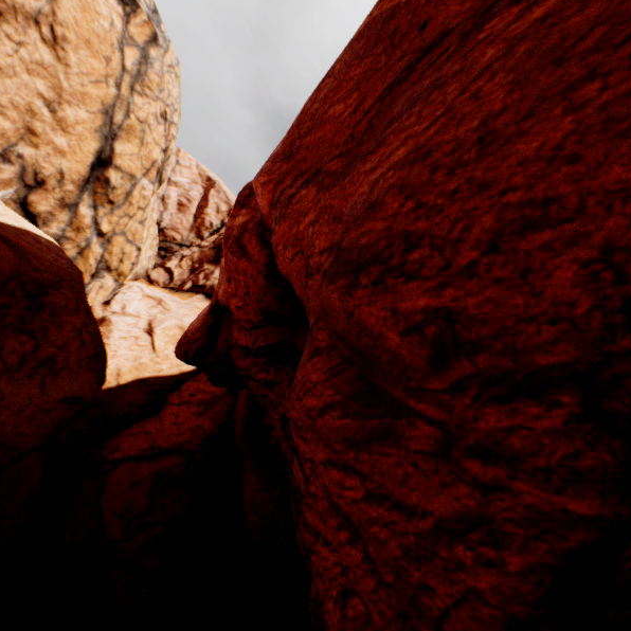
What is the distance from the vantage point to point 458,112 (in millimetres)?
2656

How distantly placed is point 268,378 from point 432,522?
22.4 feet

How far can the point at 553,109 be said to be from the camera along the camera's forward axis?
2.16 m

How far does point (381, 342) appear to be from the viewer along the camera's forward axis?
2.81 meters

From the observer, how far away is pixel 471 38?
3099 millimetres

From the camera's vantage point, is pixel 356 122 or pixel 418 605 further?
pixel 356 122

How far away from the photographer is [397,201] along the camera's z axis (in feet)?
8.78

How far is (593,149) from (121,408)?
834 inches

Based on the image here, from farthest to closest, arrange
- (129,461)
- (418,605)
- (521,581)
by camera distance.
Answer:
(129,461)
(418,605)
(521,581)

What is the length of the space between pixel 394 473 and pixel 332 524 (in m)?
1.07

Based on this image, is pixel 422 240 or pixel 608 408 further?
pixel 422 240

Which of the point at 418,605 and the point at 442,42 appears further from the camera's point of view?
the point at 442,42

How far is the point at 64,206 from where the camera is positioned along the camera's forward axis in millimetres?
16796

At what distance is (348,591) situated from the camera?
326cm

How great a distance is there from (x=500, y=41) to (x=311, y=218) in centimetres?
228

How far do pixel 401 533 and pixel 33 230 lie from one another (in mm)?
6408

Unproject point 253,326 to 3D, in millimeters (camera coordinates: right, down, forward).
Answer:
(-1709, 300, 9381)

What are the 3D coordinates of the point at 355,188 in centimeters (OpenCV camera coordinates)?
(38, -123, 328)

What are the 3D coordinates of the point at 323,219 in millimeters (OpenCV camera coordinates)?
(89, -1067, 3765)

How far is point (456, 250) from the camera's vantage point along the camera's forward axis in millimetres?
2303

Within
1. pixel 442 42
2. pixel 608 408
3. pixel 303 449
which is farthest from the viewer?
pixel 303 449

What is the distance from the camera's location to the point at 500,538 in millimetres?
2301

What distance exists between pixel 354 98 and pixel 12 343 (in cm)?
561
